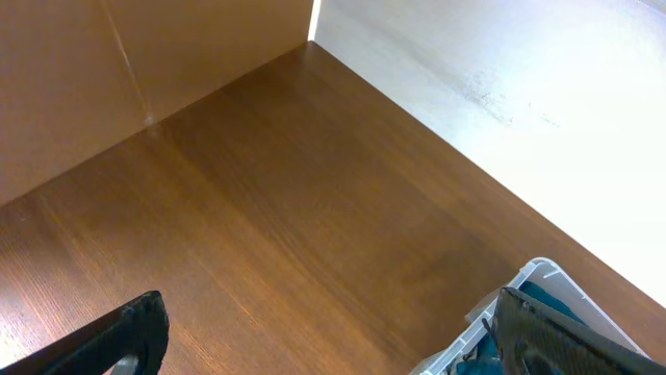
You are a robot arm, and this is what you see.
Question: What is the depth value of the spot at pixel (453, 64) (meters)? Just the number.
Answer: 0.619

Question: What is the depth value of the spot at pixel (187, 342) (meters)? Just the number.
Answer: 0.452

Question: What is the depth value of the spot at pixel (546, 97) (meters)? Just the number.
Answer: 0.544

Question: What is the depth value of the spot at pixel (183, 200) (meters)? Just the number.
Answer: 0.552

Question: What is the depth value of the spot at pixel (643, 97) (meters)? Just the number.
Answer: 0.462

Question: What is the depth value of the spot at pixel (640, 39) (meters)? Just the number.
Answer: 0.431

